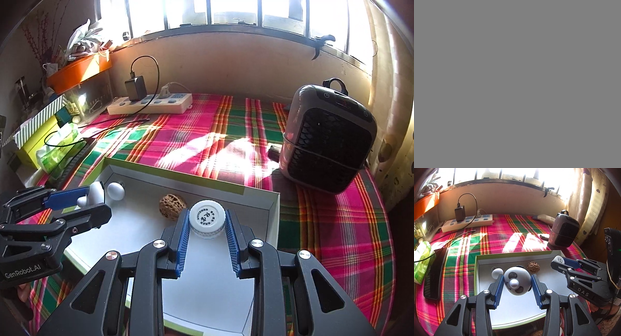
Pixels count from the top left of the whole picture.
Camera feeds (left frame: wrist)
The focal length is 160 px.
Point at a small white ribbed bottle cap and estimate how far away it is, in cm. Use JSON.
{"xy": [207, 219], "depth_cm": 10.9}
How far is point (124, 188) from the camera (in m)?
0.19
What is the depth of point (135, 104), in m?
0.36
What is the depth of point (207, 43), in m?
0.34
